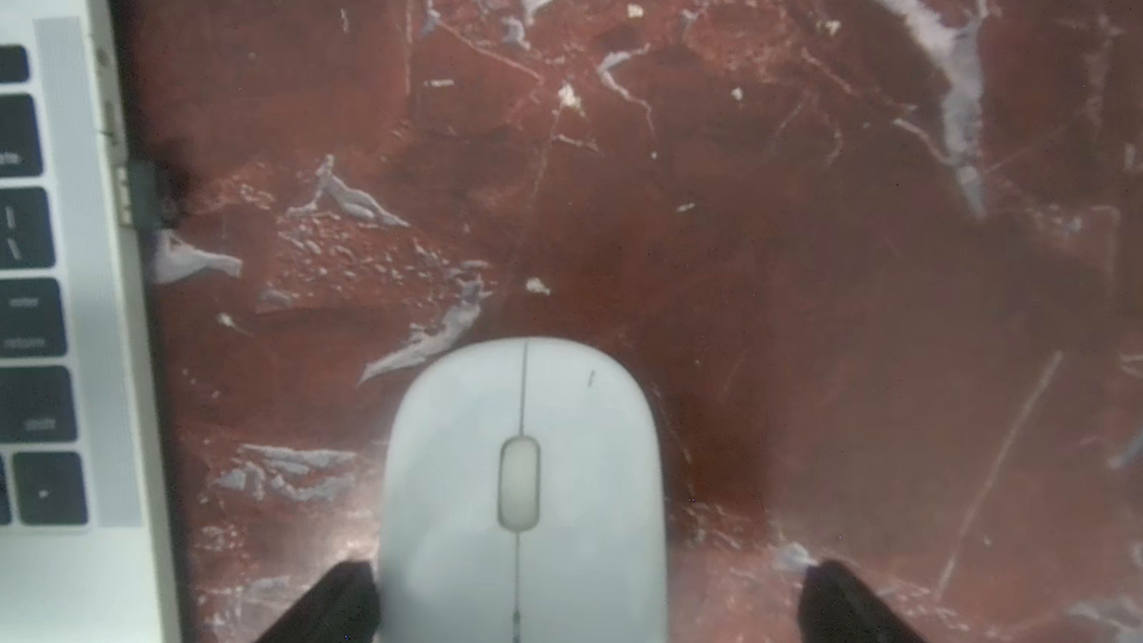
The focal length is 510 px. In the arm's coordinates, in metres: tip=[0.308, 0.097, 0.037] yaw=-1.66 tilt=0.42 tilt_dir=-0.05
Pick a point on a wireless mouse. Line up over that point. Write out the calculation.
Wireless mouse: at (523, 516)
Where the gripper would land: (588, 586)
Error right in the picture ≈ -0.012 m
Error up in the picture ≈ 0.013 m
Picture right, in the arm's axes = (cos(yaw), sin(yaw)) = (cos(-1.66), sin(-1.66)) = (-0.089, -0.996)
Picture up, in the arm's axes = (-sin(yaw), cos(yaw)) = (0.996, -0.089)
Move = error right × picture right + error up × picture up = -0.012 × (-0.089, -0.996) + 0.013 × (0.996, -0.089) = (0.014, 0.011) m
New position = tip + move = (0.308, 0.097) + (0.014, 0.011) = (0.322, 0.108) m
Distance to move = √(0.014² + 0.011²) = 0.018 m
Lined up already (within 0.02 m)? 0.018 < 0.02, so yes
